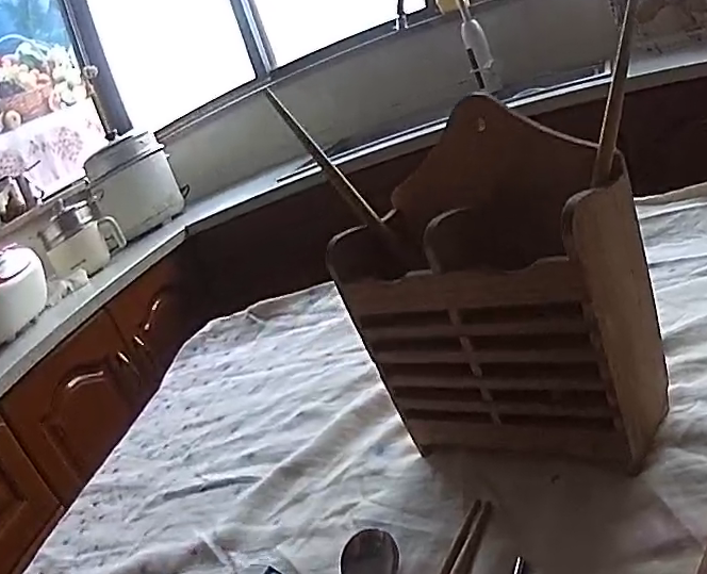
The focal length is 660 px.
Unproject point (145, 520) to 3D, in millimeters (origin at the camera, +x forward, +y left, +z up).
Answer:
(461, 167, -166)

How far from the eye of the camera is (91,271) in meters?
1.658

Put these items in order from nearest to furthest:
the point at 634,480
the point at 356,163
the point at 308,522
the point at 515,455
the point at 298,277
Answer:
the point at 634,480 → the point at 515,455 → the point at 308,522 → the point at 356,163 → the point at 298,277

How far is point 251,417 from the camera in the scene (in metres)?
0.537

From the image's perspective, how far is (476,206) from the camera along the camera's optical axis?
34.8 cm

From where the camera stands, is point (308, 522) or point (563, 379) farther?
point (308, 522)

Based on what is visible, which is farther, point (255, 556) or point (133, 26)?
point (133, 26)

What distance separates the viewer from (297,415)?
19.70 inches

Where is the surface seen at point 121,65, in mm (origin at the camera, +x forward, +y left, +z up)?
(2396, 958, 877)

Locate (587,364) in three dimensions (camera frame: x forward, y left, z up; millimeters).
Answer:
(277, -103, -34)

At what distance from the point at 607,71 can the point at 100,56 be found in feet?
6.413

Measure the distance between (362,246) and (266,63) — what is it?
201.3 cm

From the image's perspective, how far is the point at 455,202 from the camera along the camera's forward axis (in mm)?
356

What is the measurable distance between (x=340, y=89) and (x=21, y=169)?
1100mm

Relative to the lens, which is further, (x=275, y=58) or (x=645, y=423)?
(x=275, y=58)

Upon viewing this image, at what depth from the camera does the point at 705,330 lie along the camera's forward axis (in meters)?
0.364

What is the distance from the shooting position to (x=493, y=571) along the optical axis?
270mm

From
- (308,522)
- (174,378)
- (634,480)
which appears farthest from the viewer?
(174,378)

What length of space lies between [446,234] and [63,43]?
2489 mm

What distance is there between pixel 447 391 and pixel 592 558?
12.1 cm

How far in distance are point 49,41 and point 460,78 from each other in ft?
5.166

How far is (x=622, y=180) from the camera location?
0.284 m

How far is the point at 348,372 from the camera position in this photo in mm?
529
